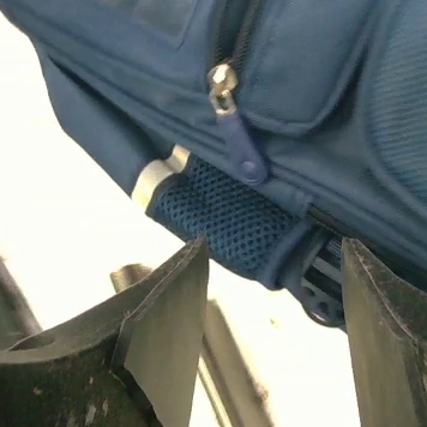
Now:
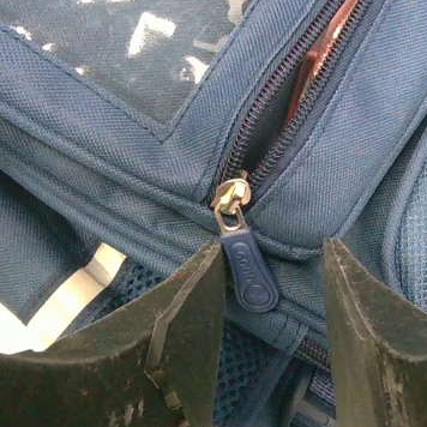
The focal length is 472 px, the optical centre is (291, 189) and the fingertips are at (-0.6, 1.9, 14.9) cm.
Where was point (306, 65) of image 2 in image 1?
out of view
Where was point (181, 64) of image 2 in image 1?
out of view
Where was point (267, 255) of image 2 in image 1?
[259, 131]
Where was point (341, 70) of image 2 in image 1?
out of view
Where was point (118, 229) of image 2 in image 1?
[171, 126]
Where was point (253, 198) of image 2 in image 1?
[240, 81]
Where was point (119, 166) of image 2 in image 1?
[151, 73]
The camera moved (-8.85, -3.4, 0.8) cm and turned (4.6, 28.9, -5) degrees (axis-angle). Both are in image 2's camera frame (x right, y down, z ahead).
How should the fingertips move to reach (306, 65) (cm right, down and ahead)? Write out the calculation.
Same point in image 1: out of view, so can't triangulate
Depth by eye: about 14.1 cm
Right of the camera = (x - centre x) * depth / focal length = (306 - 291) * 14.1 / 472 = 0.4 cm
Down from the camera = (y - centre y) * depth / focal length = (65 - 189) * 14.1 / 472 = -3.7 cm
From the fingertips = (right, down, depth) - fingertips = (0.4, -3.7, 14.1) - (-0.6, 1.9, 14.9) = (1.0, -5.6, -0.8) cm
Would closing now pinch that exact spot? no
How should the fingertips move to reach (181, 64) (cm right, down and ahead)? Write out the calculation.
Same point in image 1: out of view, so can't triangulate
Depth by eye: about 14.0 cm
Right of the camera = (x - centre x) * depth / focal length = (181 - 291) * 14.0 / 472 = -3.3 cm
Down from the camera = (y - centre y) * depth / focal length = (64 - 189) * 14.0 / 472 = -3.7 cm
From the fingertips = (right, down, depth) - fingertips = (-3.3, -3.7, 14.0) - (-0.6, 1.9, 14.9) = (-2.7, -5.6, -0.9) cm
Would closing now pinch that exact spot? no
